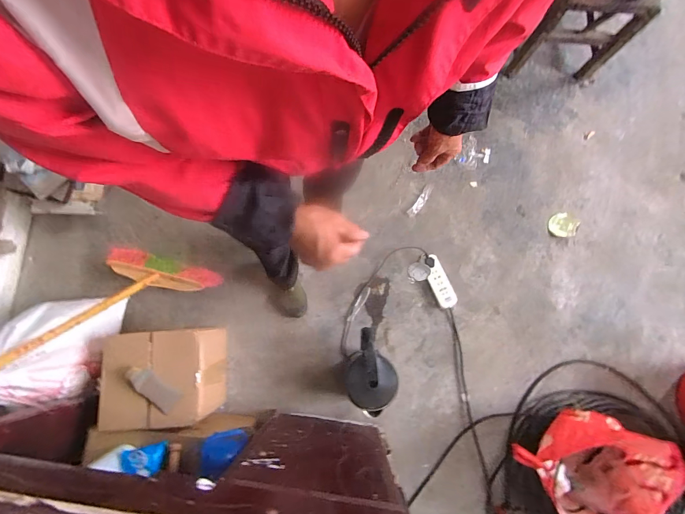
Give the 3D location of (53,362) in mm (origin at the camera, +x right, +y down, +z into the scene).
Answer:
(-809, 297, 925)

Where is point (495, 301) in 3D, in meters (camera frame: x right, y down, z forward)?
(0.534, 0.156, 1.154)

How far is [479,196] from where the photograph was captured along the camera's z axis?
122.8cm

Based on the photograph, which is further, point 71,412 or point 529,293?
point 529,293

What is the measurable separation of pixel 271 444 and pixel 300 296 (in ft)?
1.656

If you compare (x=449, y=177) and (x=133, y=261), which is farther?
(x=449, y=177)

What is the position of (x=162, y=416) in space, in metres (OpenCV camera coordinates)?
(-0.478, 0.424, 0.878)

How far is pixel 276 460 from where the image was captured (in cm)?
66.2

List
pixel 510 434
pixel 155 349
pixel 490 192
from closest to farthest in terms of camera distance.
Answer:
pixel 155 349 → pixel 510 434 → pixel 490 192

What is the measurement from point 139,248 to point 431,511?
1.353 meters

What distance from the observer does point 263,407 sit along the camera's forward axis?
1117mm

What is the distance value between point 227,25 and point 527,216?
1275mm

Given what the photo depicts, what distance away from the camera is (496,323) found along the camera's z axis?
114.8 cm

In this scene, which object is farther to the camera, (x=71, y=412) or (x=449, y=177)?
(x=449, y=177)

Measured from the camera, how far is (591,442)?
835mm

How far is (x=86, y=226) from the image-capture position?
1.233 meters

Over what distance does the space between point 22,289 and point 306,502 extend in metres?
1.332

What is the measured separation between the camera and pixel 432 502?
1100 mm

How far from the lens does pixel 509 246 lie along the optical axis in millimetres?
1173

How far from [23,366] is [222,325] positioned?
1.649 ft

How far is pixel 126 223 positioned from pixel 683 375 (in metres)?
2.012

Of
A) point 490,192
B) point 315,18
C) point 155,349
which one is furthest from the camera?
point 490,192

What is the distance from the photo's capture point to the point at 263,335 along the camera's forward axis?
3.812ft
